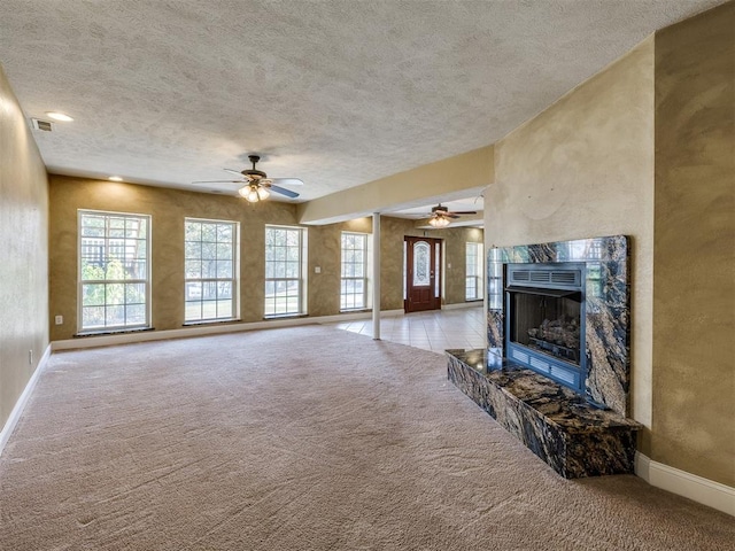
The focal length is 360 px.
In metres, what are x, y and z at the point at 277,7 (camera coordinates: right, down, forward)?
(-0.47, -1.41, 1.91)

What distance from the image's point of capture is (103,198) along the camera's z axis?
5801 millimetres

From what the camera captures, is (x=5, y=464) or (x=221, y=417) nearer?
(x=5, y=464)

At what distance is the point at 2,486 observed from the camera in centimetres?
212

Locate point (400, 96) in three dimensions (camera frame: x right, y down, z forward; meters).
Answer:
(0.26, -1.44, 2.93)

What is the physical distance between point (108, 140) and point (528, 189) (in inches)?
173

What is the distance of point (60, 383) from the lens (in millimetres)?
3922

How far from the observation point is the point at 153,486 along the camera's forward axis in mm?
2123

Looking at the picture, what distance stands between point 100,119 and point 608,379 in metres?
4.73

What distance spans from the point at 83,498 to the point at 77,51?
8.82 feet

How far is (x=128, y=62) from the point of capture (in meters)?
2.43

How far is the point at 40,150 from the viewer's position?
4.32 m

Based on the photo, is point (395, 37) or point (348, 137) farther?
point (348, 137)

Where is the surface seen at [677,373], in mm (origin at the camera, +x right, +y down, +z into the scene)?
(1761, 559, 2064)

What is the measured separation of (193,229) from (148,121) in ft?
11.7

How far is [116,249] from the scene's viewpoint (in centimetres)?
603

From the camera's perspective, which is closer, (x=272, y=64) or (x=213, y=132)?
(x=272, y=64)

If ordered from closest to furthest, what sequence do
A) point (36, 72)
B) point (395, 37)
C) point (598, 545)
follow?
point (598, 545) → point (395, 37) → point (36, 72)

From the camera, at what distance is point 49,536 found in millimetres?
1721

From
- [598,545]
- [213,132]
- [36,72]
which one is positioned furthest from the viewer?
[213,132]

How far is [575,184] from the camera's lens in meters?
2.75

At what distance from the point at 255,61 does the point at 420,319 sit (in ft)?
23.0

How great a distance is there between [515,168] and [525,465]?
2619 millimetres
